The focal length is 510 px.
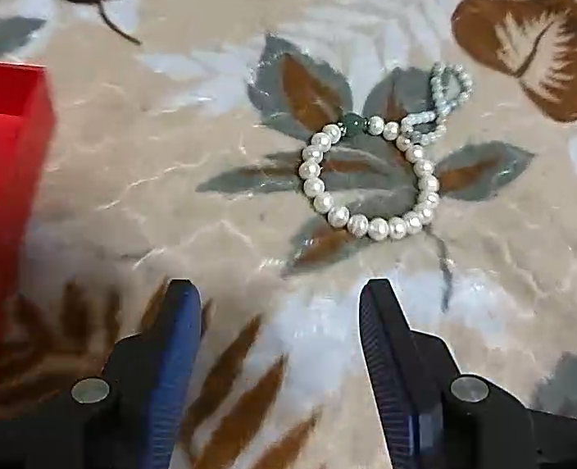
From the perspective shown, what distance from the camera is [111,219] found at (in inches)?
7.79

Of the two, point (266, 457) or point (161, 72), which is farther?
point (161, 72)

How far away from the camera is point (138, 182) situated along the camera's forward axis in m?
0.208

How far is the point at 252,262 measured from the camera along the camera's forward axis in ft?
0.665

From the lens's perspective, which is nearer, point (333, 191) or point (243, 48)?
point (333, 191)

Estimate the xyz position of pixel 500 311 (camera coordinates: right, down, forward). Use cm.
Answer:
(9.5, 3.7, 21.1)

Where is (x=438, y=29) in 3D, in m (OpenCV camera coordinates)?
(0.097, -0.129, 0.292)

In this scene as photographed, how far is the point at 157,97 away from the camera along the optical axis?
0.754 ft

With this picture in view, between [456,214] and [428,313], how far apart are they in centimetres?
5.4

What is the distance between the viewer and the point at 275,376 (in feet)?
0.604

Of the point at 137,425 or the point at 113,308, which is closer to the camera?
the point at 137,425

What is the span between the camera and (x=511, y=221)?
23.5 cm

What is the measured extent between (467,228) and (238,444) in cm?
14.1

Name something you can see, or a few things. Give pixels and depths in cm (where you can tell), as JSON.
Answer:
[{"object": "red box", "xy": [24, 141], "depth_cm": 17.4}, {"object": "pearl bracelet", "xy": [372, 182]}, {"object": "leaf-print blanket", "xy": [573, 289], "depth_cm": 21.6}]

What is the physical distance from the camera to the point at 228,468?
16.5 cm

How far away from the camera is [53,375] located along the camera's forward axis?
0.543 ft

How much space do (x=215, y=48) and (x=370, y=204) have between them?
0.116m
